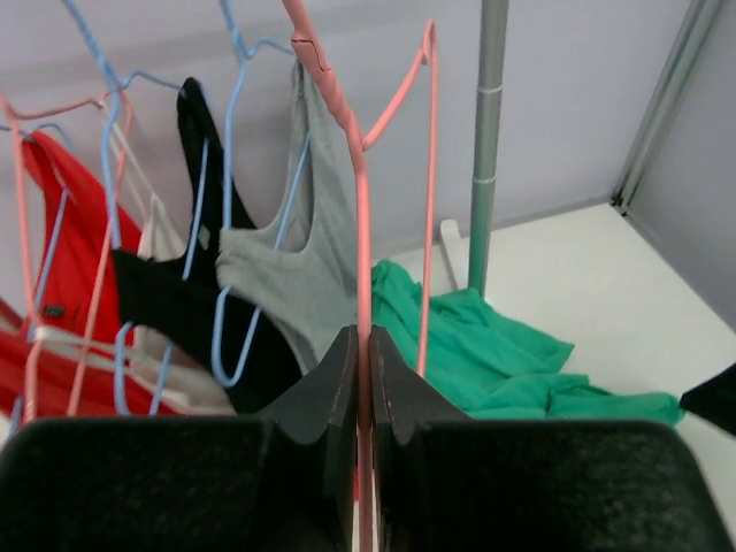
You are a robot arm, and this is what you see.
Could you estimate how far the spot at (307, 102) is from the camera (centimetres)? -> Depth: 44.3cm.
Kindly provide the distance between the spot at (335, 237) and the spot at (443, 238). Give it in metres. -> Straight line: 0.271m.
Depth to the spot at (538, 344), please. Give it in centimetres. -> 59.8cm, roughly.
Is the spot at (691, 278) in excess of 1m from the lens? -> No.
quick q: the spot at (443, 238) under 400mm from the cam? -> No.
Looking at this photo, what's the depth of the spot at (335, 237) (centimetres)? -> Approximately 51.8cm.
